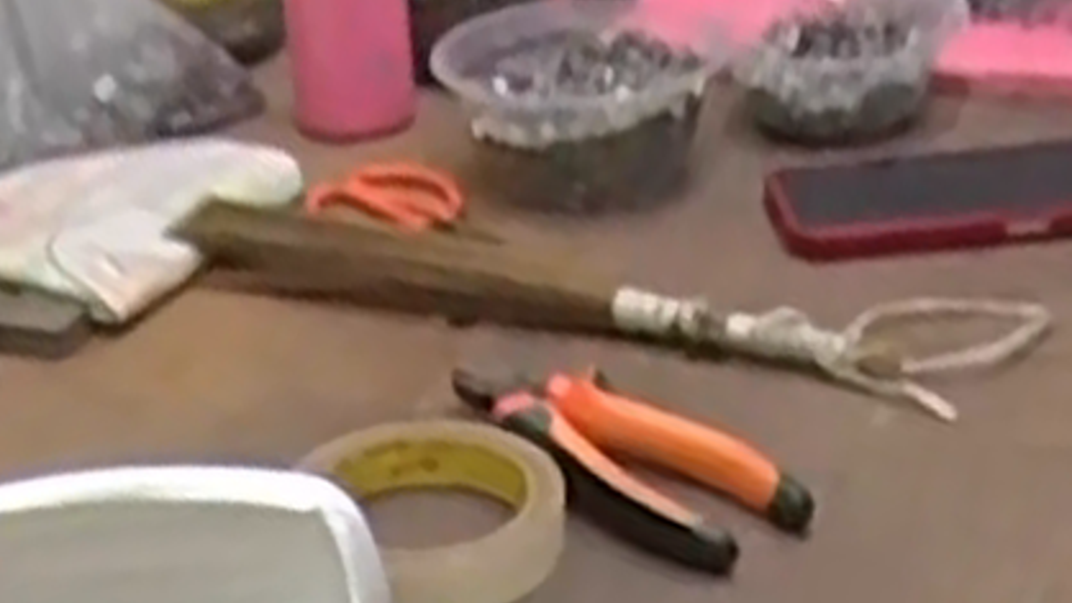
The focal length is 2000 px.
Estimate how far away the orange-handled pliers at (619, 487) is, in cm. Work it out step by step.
Opposite edges: (451, 371), (806, 530)
Real span parallel to the image plane ≈ 13.9 cm
Span in pixels = √((806 − 451)² + (530 − 371)²) = 389 px
Distance from the camera = focal length × real span / span in pixels = 2000 × 13.9 / 389 = 71.5 cm
